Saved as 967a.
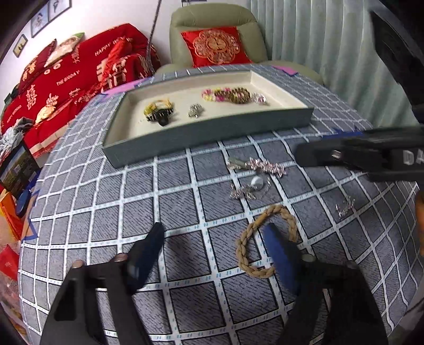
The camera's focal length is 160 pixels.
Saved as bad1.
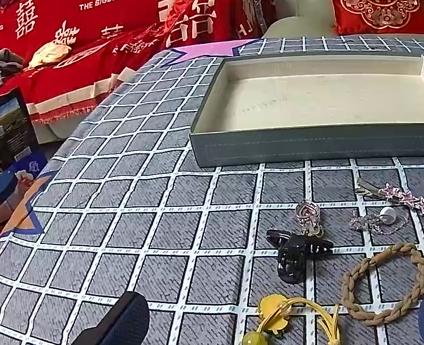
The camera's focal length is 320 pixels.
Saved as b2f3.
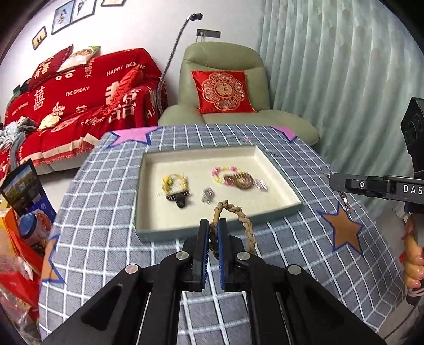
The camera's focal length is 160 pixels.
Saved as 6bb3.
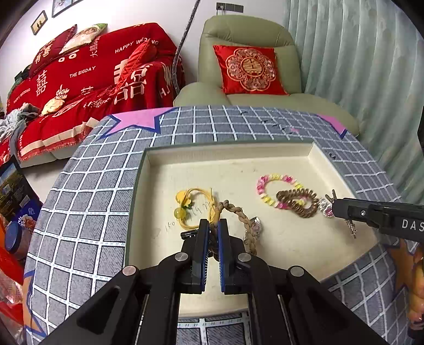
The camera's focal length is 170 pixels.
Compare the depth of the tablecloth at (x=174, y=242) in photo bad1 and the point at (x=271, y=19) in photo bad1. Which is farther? the point at (x=271, y=19) in photo bad1
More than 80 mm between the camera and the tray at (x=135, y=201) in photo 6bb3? yes
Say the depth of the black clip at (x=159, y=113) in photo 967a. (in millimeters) approx. 213 mm
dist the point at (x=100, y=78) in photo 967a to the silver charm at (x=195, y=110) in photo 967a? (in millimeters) approx. 1450 mm
